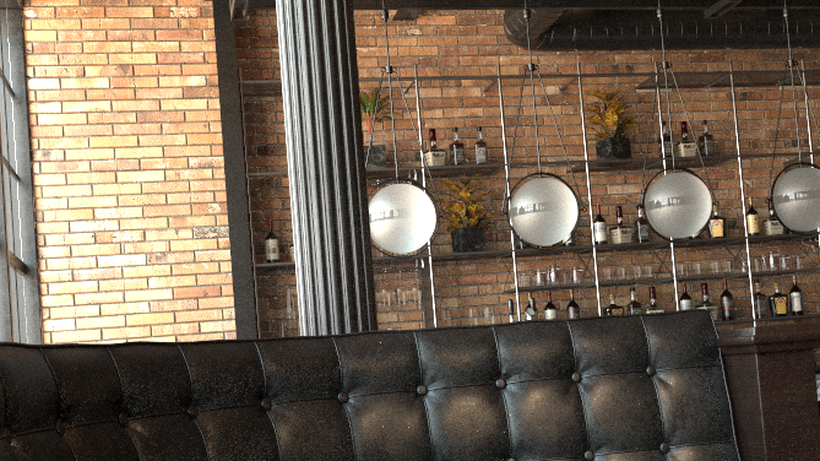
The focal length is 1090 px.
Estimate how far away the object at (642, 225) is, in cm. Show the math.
Edges: (641, 203), (643, 243)
Actual size ~ 27.4 cm
Apparent size = sqrt((643 - 641)**2 + (243 - 203)**2) = 40 px
Depth = focal length * actual size / apparent size = 1090 * 27.4 / 40 = 746.6 cm
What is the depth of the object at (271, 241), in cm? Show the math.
Edges: (269, 219), (272, 263)
Actual size ~ 28.0 cm
Apparent size = sqrt((272 - 269)**2 + (263 - 219)**2) = 44 px
Depth = focal length * actual size / apparent size = 1090 * 28.0 / 44 = 693.6 cm
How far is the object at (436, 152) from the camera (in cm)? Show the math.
Edges: (434, 128), (434, 167)
Actual size ~ 26.0 cm
Apparent size = 167 - 128 = 39 px
Depth = focal length * actual size / apparent size = 1090 * 26.0 / 39 = 726.7 cm
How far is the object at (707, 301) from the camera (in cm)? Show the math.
Edges: (703, 281), (713, 321)
Actual size ~ 28.7 cm
Apparent size = sqrt((713 - 703)**2 + (321 - 281)**2) = 41 px
Depth = focal length * actual size / apparent size = 1090 * 28.7 / 41 = 763.0 cm
